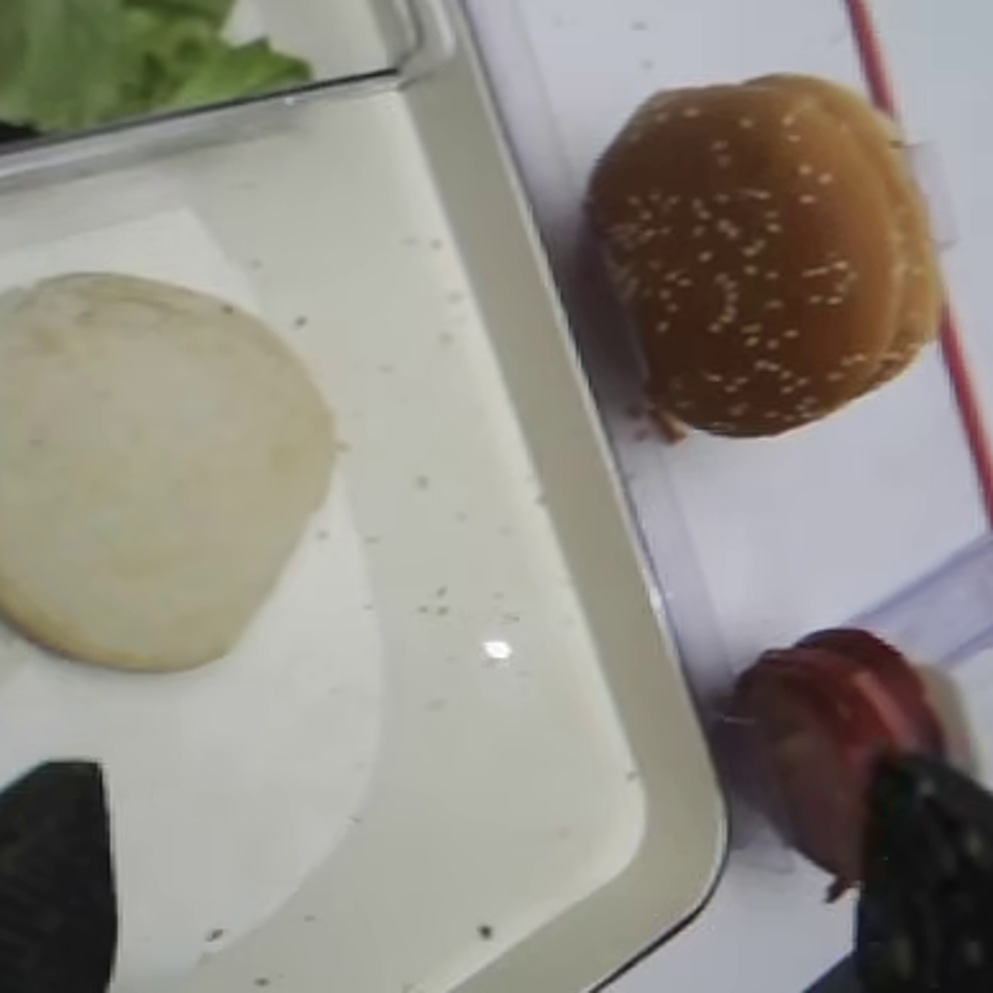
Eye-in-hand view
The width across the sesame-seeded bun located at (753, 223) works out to 7.0 centimetres.
